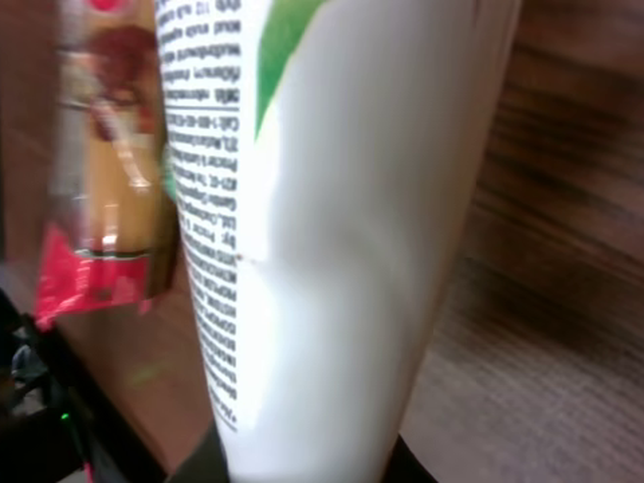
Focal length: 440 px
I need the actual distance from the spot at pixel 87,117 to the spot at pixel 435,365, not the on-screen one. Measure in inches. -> 7.4
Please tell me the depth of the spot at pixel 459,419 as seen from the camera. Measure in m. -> 0.169
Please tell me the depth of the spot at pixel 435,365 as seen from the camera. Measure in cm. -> 17.1
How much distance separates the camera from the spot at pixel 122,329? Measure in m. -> 0.343
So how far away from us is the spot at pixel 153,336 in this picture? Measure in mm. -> 312
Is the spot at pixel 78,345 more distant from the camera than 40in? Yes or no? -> no
